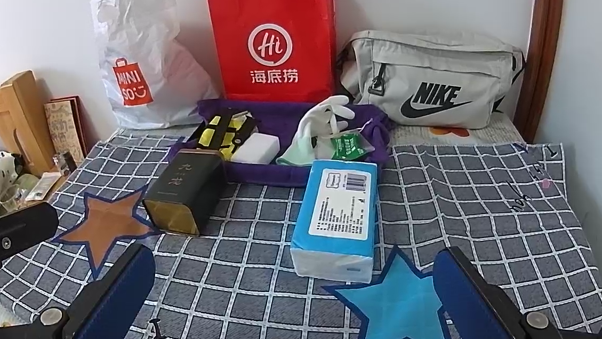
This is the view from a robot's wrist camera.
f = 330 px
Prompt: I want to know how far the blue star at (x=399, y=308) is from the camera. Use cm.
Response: Approximately 31.4cm.

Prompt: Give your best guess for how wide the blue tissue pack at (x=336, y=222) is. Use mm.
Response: I'd say 88mm.

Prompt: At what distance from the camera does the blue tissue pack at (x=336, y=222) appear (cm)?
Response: The blue tissue pack at (x=336, y=222) sits about 36.0cm away.

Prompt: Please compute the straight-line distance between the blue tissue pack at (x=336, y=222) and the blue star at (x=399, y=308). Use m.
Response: Somewhere around 0.121m.

